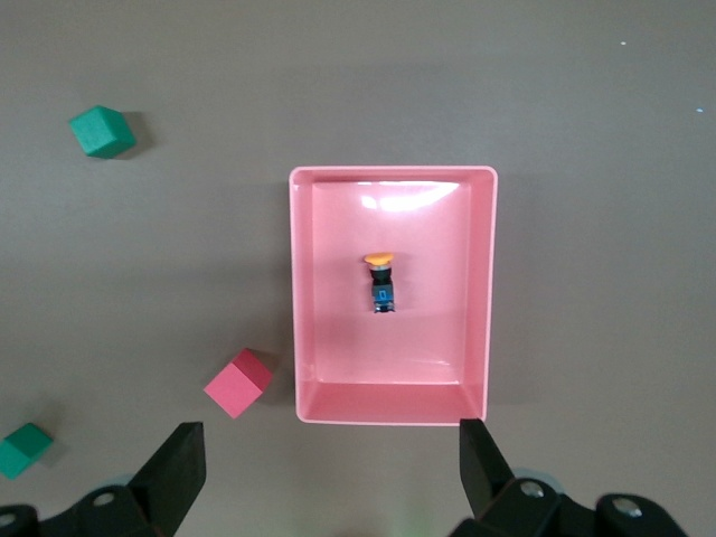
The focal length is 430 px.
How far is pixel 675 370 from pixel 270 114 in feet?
2.220

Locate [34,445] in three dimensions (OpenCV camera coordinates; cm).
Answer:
(-50.5, 27.2, 66.3)

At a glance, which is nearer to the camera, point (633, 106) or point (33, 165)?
point (633, 106)

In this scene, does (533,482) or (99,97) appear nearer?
(533,482)

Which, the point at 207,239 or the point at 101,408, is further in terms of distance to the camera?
the point at 101,408

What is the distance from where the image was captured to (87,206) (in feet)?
2.044

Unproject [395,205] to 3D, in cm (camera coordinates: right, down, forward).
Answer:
(4.8, -8.9, 59.7)

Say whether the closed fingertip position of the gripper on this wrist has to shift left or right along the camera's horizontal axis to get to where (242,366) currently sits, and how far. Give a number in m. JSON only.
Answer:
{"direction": "left", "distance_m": 0.154}

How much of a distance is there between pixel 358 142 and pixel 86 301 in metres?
0.470

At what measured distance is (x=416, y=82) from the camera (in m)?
0.569

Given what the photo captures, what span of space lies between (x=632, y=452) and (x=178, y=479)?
72.0 centimetres

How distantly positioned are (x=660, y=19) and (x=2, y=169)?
913 millimetres

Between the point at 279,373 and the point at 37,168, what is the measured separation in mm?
458

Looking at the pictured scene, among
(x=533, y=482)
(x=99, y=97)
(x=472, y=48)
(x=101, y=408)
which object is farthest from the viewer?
(x=101, y=408)

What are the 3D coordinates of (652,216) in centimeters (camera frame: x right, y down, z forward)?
(39.6, -7.3, 58.1)

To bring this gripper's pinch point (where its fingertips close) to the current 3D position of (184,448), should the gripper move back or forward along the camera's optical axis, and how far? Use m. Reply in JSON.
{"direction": "back", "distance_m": 0.031}

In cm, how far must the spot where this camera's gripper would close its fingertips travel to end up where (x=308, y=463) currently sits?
56.9

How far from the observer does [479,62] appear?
1.838ft

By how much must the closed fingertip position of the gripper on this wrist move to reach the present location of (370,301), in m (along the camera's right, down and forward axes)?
(0.026, -0.015, 0.460)

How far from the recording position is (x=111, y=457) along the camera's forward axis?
69.1 cm

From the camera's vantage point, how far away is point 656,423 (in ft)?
2.069

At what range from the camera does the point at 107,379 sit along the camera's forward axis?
66.9 cm

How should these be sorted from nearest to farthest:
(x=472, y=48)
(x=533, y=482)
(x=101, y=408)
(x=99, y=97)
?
(x=533, y=482), (x=472, y=48), (x=99, y=97), (x=101, y=408)

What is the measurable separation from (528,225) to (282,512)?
584 millimetres

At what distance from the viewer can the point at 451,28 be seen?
555mm

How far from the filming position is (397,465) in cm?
66.6

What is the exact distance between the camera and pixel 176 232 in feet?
2.043
